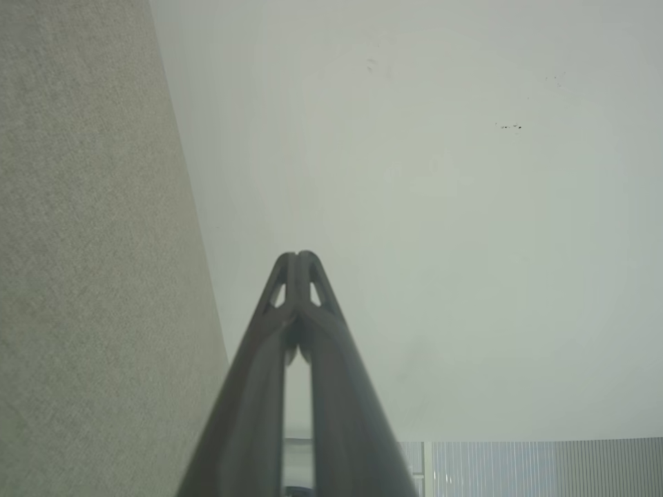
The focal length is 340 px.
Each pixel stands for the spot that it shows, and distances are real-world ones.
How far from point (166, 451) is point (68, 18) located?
1.084 feet

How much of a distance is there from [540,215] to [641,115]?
0.193 m

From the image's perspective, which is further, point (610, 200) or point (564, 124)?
point (610, 200)

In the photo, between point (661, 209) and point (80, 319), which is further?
point (661, 209)

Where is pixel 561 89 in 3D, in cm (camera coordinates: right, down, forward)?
(32.2, -22.4, 47.6)

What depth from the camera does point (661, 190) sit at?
0.548 meters

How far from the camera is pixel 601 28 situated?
434 millimetres

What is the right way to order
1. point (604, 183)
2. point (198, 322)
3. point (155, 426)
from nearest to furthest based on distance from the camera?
point (155, 426)
point (198, 322)
point (604, 183)

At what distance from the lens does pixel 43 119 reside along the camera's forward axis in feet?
0.497

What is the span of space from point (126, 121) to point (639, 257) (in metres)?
0.798

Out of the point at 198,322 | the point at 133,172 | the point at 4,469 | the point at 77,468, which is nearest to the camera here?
the point at 4,469

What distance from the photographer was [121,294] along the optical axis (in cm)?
22.1

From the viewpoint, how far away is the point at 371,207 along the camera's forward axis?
0.572 metres

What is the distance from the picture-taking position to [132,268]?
0.766 ft

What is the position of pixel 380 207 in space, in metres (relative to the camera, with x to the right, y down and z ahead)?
(0.081, -0.069, 0.573)

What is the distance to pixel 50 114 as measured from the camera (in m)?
0.156

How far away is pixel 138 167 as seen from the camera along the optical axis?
240mm

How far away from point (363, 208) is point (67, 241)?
452mm

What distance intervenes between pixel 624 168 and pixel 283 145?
0.533 m

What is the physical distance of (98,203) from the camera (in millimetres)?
194

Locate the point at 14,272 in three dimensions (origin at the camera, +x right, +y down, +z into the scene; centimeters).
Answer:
(-14.3, 1.1, 13.9)

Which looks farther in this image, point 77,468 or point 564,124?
point 564,124

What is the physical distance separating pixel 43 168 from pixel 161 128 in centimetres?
13.8
